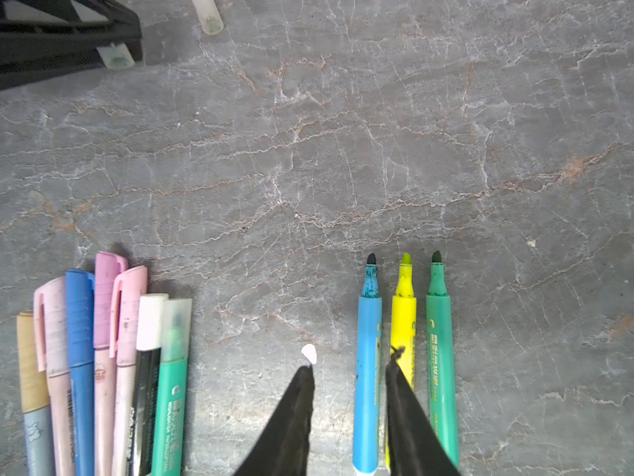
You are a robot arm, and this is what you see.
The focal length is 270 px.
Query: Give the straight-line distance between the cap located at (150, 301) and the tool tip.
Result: 0.15 m.
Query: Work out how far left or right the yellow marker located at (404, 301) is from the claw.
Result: Right: 0.04 m.
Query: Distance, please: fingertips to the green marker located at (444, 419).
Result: 0.10 m.
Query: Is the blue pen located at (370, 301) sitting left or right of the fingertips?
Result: Right.
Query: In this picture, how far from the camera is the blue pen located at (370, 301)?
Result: 0.17 m.
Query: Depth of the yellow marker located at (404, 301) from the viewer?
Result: 0.17 m.
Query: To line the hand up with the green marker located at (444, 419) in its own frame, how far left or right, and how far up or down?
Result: Right: 0.06 m, down: 0.08 m.
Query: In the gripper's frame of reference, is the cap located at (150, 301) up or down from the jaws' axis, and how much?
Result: Down: 0.03 m.
